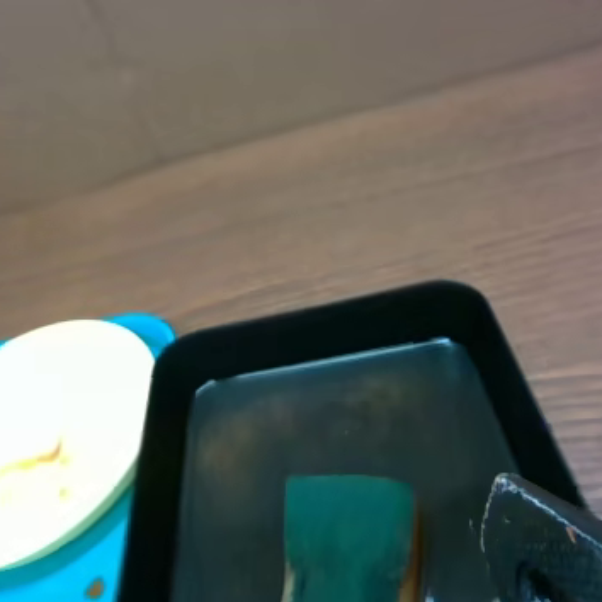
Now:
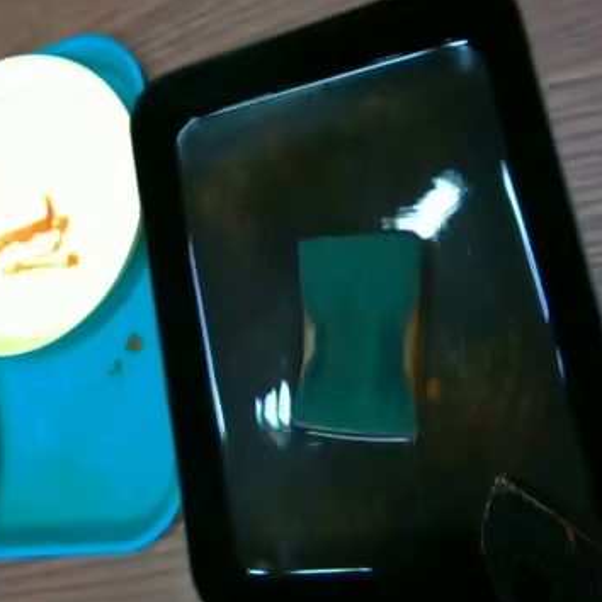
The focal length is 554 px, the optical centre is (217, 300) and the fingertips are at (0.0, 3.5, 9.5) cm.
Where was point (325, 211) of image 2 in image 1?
[321, 468]
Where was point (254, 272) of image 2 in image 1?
[241, 524]
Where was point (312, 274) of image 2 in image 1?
[295, 511]
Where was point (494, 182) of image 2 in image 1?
[490, 456]
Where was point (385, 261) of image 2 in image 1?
[371, 500]
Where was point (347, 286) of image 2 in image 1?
[330, 524]
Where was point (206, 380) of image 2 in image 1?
out of view
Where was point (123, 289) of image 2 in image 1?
[100, 530]
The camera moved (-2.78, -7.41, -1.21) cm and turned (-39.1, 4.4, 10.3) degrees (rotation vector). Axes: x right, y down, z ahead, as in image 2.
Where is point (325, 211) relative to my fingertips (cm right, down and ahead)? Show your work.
In image 1: (321, 468)
Lens distortion: small
With the camera's turn undone = (321, 468) rotated by (39.1, -4.4, -10.3) degrees = (273, 57)
Parallax in y = 57 − 211 = -154 px
Pixels from centre = 57 − 300 = -243 px
Depth = (focal length × move down − pixels from centre × move ahead) ÷ parallax = (554 × (-7.41) − (-243) × (-1.21)) ÷ (-154) = (-4105.14 − 294.03) ÷ (-154) = -4399.17 ÷ (-154) = 28.6 cm
Right of the camera = (x − centre x) × depth ÷ focal length = (325 − 217) × 28.6 ÷ 554 = 5.6 cm
Down from the camera = (y − centre y) × depth ÷ focal length = (211 − 300) × 28.6 ÷ 554 = -4.6 cm
From the fingertips = (right, down, depth) − fingertips = (5.6, -4.6, 28.6) − (0.0, 3.5, 9.5) = (5.6, -8.1, 19.1) cm
Between the fingers? no
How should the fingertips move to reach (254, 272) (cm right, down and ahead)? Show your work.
In image 1: (241, 524)
Lens distortion: small
With the camera's turn undone = (241, 524) rotated by (39.1, -4.4, -10.3) degrees = (201, 128)
Parallax in y = 128 − 272 = -144 px
Pixels from centre = 128 − 300 = -172 px
Depth = (focal length × move down − pixels from centre × move ahead) ÷ parallax = (554 × (-7.41) − (-172) × (-1.21)) ÷ (-144) = (-4105.14 − 208.12) ÷ (-144) = -4313.26 ÷ (-144) = 30.0 cm
Right of the camera = (x − centre x) × depth ÷ focal length = (254 − 217) × 30.0 ÷ 554 = 2.0 cm
Down from the camera = (y − centre y) × depth ÷ focal length = (272 − 300) × 30.0 ÷ 554 = -1.5 cm
From the fingertips = (right, down, depth) − fingertips = (2.0, -1.5, 30.0) − (0.0, 3.5, 9.5) = (2.0, -5.0, 20.5) cm
Between the fingers? no
